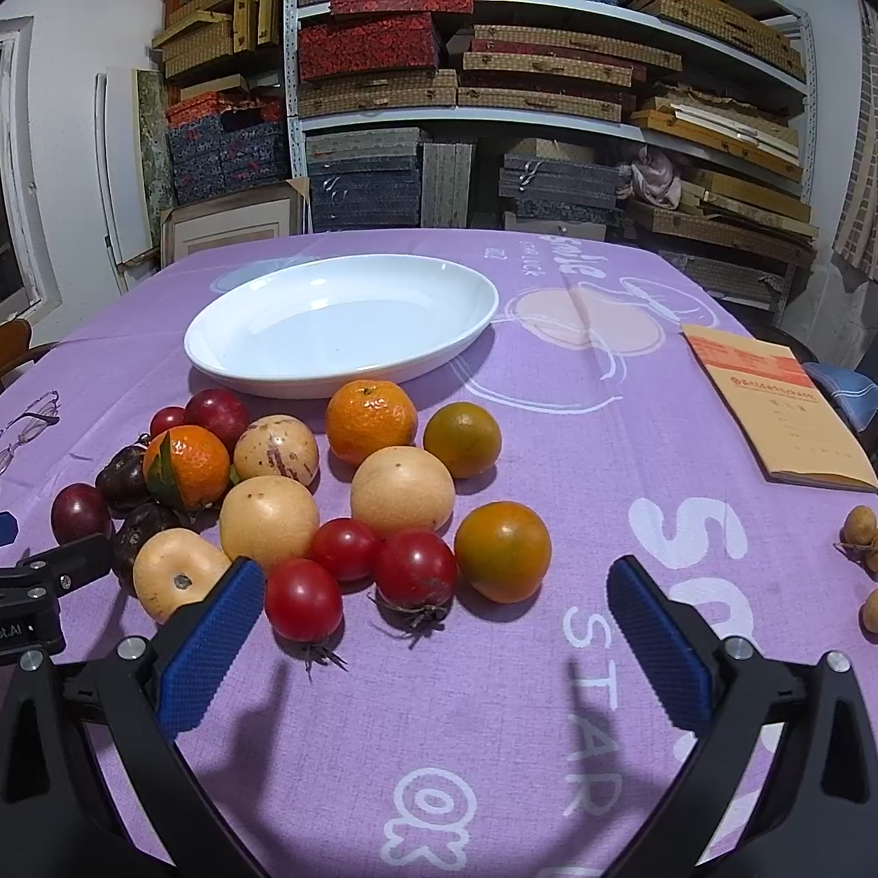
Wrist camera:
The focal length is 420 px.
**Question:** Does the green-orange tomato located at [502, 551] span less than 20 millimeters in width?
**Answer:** No

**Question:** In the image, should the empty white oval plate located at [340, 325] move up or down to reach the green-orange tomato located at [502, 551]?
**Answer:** Down

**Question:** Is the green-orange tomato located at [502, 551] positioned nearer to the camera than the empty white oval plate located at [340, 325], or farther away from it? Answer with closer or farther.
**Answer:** Closer

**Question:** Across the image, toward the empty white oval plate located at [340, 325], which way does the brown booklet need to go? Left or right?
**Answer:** Left

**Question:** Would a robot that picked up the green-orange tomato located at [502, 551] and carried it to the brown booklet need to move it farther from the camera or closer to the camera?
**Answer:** Farther

